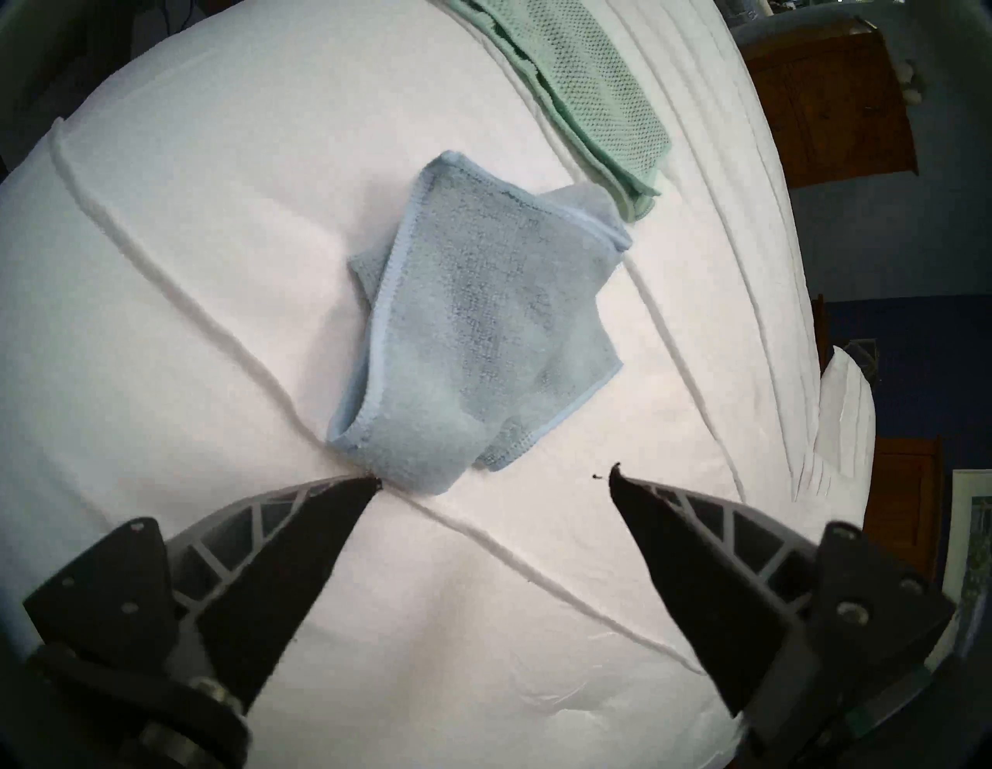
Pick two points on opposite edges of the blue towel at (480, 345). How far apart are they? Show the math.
Actual size ≈ 12.2 cm
Edges: (465, 469), (502, 181)
Apparent size = √((502 - 465)² + (469 - 181)²) = 290 px
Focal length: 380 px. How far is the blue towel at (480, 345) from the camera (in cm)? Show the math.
Depth = focal length · actual size / apparent size = 380 · 12.2 / 290 = 16.0 cm
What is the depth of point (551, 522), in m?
0.210
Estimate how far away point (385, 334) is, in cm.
13.5
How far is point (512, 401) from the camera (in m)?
0.167
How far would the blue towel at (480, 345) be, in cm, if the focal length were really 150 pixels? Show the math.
Depth = focal length · actual size / apparent size = 150 · 12.2 / 290 = 6.3 cm
